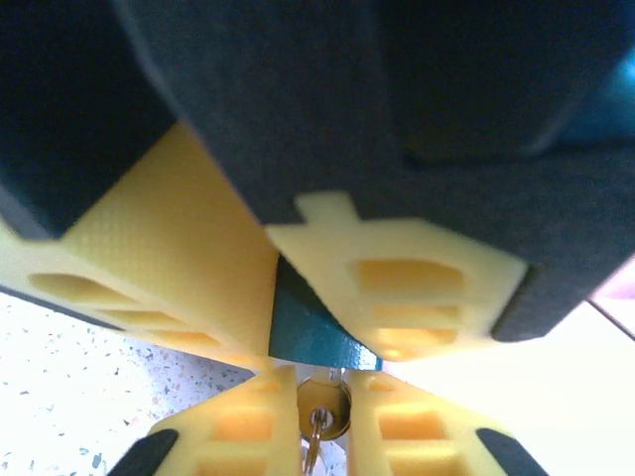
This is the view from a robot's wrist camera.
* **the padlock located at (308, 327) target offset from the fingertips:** left 3 mm, then up 24 mm, then back 7 mm
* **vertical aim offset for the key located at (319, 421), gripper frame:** down 3 mm
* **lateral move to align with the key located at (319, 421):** left 1 mm
